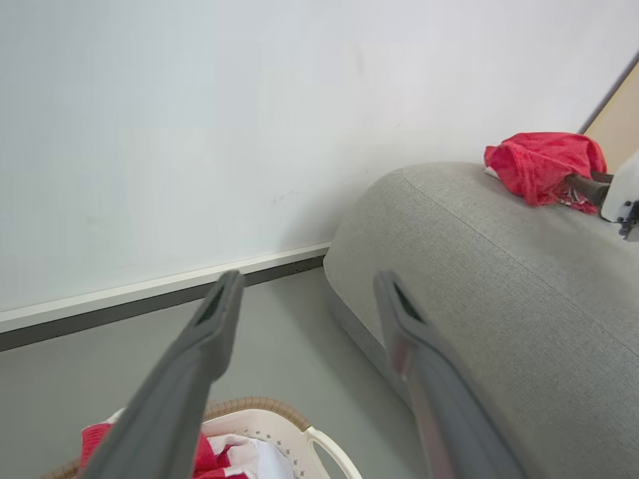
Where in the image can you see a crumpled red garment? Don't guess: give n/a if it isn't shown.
539,163
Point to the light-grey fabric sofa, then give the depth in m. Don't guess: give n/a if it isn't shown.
506,320, 0.378 m
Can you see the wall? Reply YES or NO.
YES
